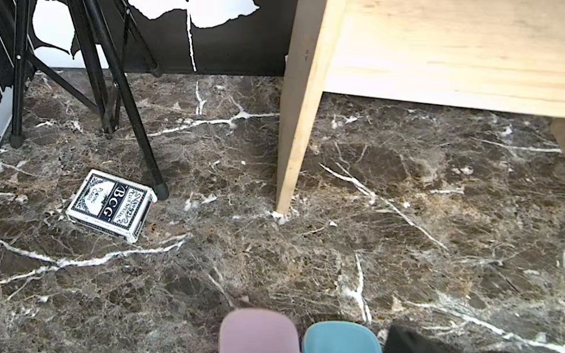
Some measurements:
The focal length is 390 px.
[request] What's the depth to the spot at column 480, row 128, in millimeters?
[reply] About 638 mm.
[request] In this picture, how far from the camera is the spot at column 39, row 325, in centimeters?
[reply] It's about 37.8 cm away.
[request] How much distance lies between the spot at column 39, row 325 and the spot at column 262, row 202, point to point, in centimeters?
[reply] It comes to 28.5 cm.
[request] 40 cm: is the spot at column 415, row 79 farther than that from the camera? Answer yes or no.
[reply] No
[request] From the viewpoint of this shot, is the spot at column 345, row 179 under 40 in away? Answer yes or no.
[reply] Yes
